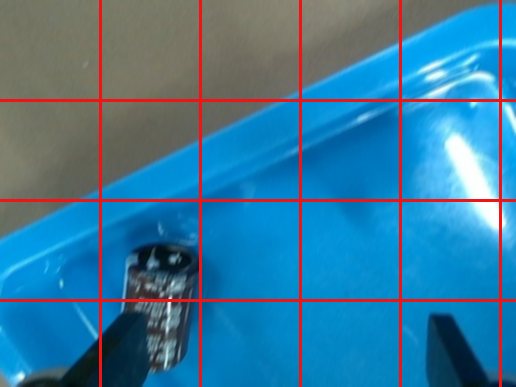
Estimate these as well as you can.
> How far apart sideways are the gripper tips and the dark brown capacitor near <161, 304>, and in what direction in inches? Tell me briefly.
It comes to 2 in left.
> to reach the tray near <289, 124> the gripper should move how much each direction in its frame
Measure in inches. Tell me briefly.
It's 0 in right, 3 in up and 0 in forward.
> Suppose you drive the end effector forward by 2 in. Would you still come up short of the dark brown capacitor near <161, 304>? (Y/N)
N
